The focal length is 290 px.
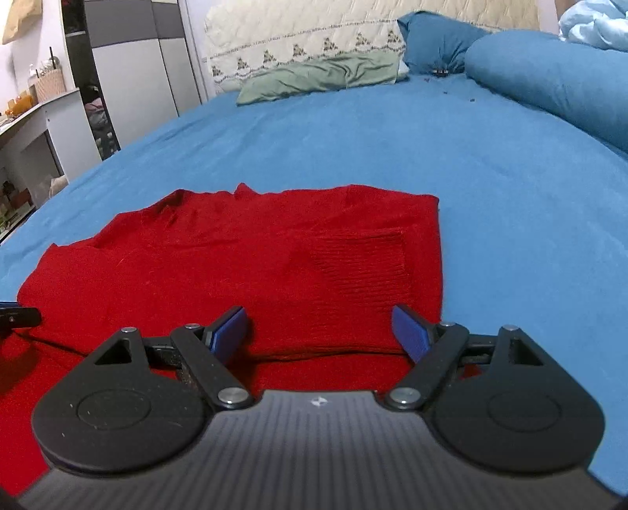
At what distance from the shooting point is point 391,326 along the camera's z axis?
0.402 feet

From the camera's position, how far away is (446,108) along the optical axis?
0.45 meters

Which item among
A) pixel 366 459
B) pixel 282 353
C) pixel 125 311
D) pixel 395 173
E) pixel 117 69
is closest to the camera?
pixel 366 459

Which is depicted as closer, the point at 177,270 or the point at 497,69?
the point at 177,270

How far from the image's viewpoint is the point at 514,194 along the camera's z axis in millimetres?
191

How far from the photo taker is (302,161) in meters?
0.33

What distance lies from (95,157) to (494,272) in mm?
1160

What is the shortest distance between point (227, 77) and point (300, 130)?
1.12m

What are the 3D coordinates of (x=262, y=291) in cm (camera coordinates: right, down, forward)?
(-2.7, 2.2, 14.7)

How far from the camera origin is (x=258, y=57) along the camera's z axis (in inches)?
46.11

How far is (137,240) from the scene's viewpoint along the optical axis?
230mm

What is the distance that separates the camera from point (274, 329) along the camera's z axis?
0.423 ft

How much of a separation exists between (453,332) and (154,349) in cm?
9.9

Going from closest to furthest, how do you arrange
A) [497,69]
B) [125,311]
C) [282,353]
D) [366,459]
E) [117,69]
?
[366,459], [282,353], [125,311], [497,69], [117,69]

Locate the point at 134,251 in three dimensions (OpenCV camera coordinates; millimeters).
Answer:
(-145, 2, 201)

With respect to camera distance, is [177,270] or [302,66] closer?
[177,270]

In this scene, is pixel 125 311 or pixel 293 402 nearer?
pixel 293 402

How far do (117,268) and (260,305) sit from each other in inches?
5.30

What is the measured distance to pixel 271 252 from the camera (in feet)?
0.55

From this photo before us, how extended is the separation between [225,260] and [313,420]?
0.13 metres

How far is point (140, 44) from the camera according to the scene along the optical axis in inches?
36.26

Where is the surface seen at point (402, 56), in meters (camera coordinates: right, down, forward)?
(0.374, -0.839, 1.025)
